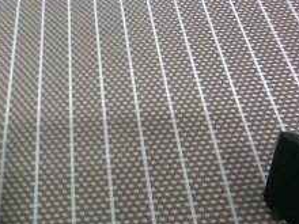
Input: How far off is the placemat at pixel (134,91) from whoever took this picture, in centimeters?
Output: 12.0 centimeters
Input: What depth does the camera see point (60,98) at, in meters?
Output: 0.116 meters
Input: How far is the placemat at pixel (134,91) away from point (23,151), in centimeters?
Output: 4.9 centimeters
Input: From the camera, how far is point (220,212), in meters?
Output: 0.098 meters
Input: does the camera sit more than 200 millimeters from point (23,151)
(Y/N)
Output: N
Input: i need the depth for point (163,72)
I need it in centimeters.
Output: 12.6 centimeters
